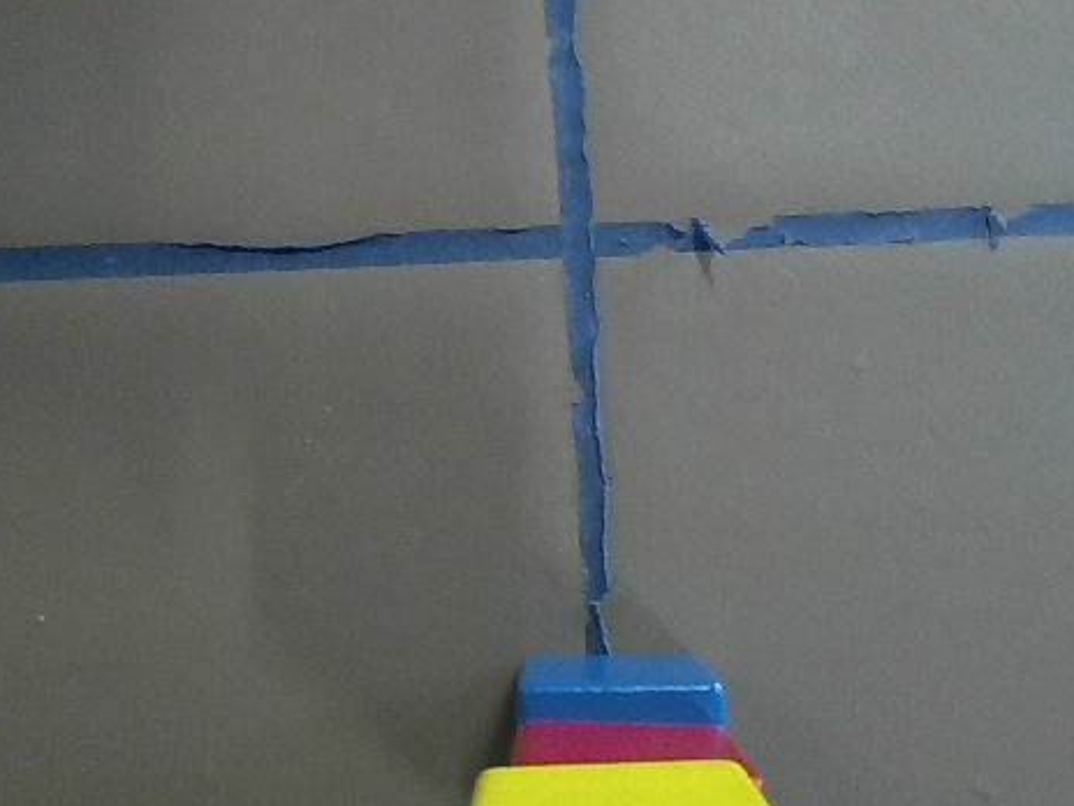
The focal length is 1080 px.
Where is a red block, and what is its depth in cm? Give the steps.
Position in the image: (545, 742)
Edge pixels: (517, 734), (745, 757)
Size in the image = √((745 − 517)² + (757 − 734)²) = 229 px
Actual size ≈ 5.1 cm
Distance from the camera = focal length × actual size / size in the image = 1080 × 5.1 / 229 = 24.1 cm
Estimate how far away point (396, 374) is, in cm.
31.1
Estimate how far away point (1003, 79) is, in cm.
33.0
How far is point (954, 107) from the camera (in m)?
0.328
